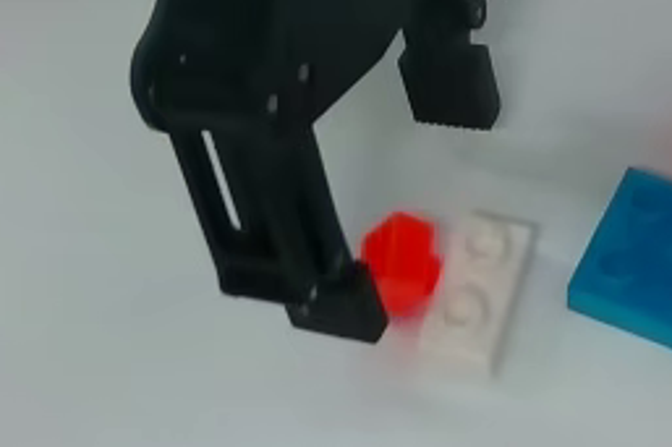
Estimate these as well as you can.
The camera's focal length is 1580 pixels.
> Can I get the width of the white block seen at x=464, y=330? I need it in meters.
Something like 0.016m.
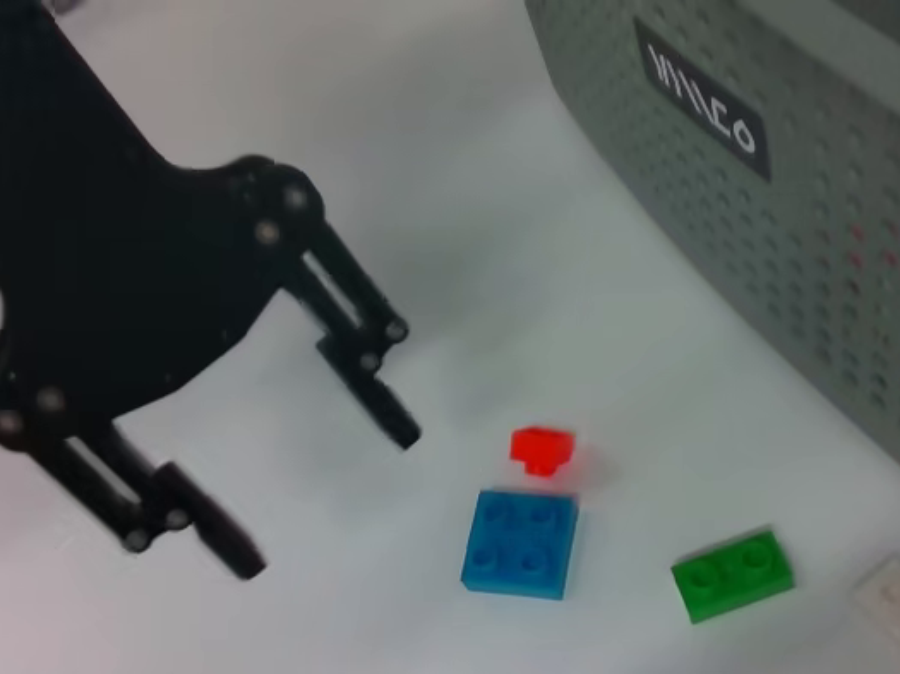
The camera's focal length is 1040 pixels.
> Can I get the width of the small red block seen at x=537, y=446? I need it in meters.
Something like 0.020m.
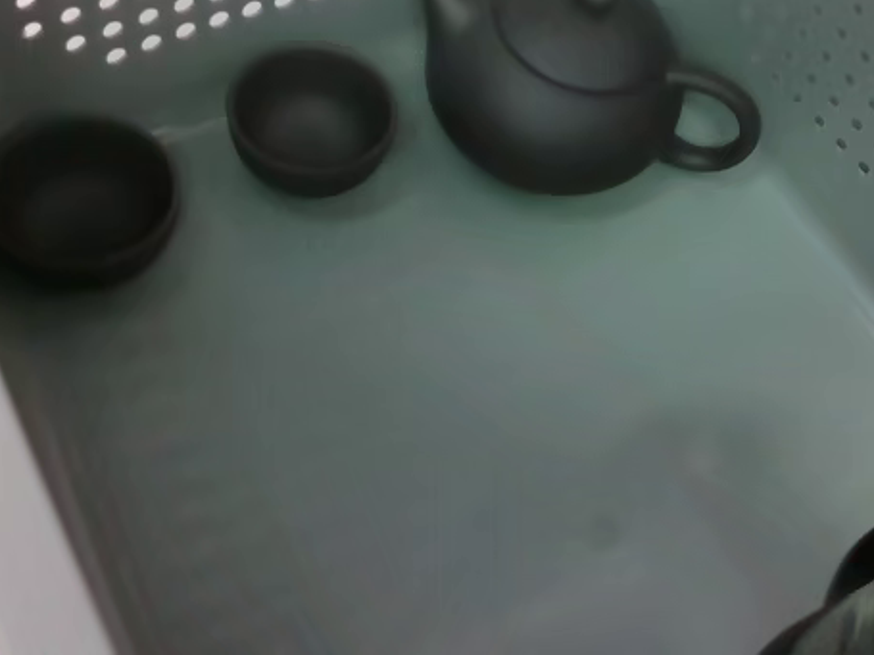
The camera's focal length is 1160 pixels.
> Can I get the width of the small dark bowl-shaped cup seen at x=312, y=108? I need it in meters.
Something like 0.048m.
